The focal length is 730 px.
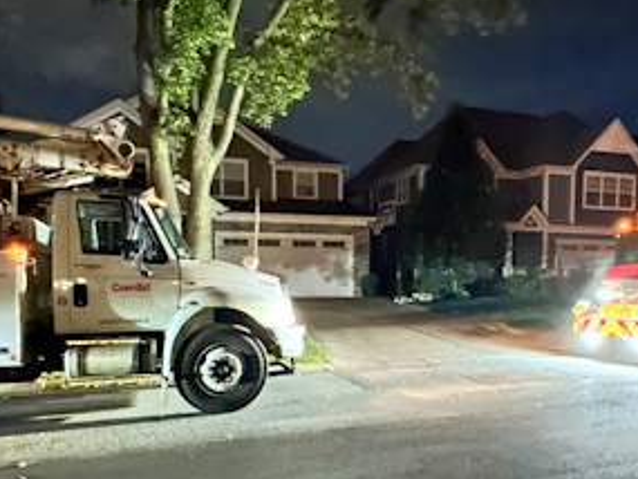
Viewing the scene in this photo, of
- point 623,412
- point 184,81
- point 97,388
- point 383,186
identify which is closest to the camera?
point 623,412

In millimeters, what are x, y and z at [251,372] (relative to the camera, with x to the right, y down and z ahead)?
(-772, 1587, 8709)

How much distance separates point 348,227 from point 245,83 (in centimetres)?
1598

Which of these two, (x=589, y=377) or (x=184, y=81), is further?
(x=184, y=81)

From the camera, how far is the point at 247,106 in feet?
47.7

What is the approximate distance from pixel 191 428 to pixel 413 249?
69.5 feet

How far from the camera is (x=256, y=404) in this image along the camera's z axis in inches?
357

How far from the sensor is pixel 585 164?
32.3m

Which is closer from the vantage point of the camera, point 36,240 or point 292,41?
point 36,240

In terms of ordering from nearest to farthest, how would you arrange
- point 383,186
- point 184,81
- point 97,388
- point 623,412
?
point 623,412
point 97,388
point 184,81
point 383,186

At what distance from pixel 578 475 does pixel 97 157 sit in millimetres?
6679

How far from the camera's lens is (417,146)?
123 ft

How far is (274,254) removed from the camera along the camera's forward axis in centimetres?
2848

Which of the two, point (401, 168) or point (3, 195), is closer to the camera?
point (3, 195)

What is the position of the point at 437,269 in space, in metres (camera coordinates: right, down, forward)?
(4.39, 1.13, 26.57)

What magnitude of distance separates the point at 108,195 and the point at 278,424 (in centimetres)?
325

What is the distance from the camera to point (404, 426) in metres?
7.70

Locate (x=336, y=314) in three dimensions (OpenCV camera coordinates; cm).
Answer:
(59, 228, 2200)

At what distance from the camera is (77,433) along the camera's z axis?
7.74 meters

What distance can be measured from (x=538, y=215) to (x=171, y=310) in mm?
24916

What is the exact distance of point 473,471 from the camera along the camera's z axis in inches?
234

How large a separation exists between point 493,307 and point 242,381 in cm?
1597

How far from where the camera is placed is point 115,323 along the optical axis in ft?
28.4
